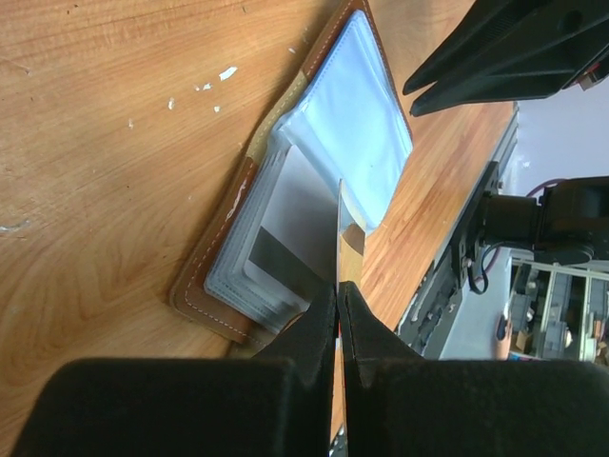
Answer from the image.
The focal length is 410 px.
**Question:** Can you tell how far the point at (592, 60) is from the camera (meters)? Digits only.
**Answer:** 0.180

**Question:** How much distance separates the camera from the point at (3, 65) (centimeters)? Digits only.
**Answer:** 9.2

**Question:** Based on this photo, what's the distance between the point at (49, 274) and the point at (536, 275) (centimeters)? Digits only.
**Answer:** 477.2

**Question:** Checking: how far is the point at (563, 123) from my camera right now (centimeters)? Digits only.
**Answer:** 65.4

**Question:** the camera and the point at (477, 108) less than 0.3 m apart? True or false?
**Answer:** false

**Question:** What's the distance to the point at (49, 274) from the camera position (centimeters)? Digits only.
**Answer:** 10.4

